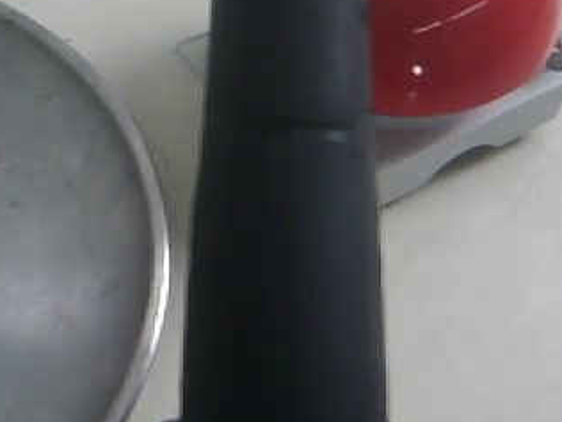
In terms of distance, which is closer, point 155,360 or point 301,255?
point 301,255

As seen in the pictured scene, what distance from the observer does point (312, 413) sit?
2.96 inches

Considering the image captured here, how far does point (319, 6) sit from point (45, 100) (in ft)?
0.616

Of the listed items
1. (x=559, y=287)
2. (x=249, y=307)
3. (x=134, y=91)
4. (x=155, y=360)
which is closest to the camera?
(x=249, y=307)

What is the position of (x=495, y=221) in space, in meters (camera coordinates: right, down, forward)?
(0.064, 0.003, 0.263)

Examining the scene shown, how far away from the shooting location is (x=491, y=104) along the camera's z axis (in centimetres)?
25.4

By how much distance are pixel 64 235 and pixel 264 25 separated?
0.551ft

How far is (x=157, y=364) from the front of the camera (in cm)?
23.0

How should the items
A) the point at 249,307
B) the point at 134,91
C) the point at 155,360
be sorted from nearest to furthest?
the point at 249,307, the point at 155,360, the point at 134,91

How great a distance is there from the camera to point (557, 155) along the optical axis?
279 mm

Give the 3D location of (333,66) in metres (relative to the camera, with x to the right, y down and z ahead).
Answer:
(0.005, -0.014, 0.086)

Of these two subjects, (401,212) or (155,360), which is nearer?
(155,360)

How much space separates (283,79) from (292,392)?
3.0 cm

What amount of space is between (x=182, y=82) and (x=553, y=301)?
0.433 ft

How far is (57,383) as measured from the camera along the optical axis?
0.721ft

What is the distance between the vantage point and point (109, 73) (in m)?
0.280

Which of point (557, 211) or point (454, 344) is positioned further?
point (557, 211)

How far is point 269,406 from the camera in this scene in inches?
2.96

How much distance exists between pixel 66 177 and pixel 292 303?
7.28 inches

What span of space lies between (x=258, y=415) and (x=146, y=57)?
0.224 meters

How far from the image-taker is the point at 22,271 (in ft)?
0.778

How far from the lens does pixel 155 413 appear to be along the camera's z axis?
22.3cm

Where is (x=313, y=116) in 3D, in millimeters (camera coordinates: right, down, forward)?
(3, -9, 83)
